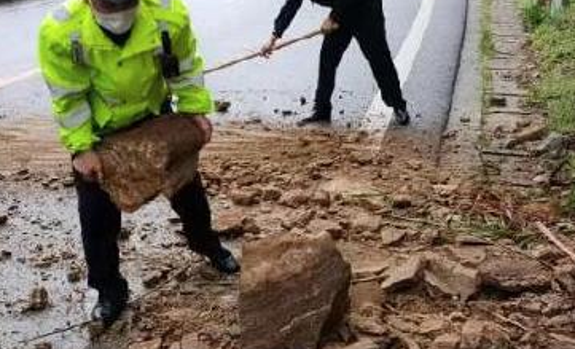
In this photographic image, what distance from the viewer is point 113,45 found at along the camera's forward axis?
327 centimetres

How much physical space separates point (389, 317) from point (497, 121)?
3499 millimetres

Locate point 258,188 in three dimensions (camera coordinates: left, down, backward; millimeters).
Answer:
(175, 87, -5087)

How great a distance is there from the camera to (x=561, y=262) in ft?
12.9

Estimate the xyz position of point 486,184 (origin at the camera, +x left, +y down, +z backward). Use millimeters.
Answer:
(-1211, 57, -5195)

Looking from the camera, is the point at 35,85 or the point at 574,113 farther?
the point at 35,85

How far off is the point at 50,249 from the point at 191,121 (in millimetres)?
1237

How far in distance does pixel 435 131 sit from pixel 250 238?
8.28 ft

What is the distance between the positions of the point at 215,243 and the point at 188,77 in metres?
0.89

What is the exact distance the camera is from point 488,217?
455 cm

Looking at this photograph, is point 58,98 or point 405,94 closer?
point 58,98

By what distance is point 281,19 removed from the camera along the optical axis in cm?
662

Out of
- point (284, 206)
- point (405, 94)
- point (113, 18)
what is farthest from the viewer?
point (405, 94)

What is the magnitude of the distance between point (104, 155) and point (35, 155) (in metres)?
2.58

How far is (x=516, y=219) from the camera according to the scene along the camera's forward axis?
14.8ft

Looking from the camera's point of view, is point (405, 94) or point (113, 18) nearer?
point (113, 18)

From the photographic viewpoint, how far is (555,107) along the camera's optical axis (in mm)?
6507

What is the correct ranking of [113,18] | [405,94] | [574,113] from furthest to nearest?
[405,94], [574,113], [113,18]

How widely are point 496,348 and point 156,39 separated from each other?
71.0 inches

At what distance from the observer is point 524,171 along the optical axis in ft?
18.0

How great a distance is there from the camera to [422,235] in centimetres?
435

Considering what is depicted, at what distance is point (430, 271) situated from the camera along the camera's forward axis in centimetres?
377

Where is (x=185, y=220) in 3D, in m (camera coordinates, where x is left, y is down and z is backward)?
(0.48, 0.22, -3.97)
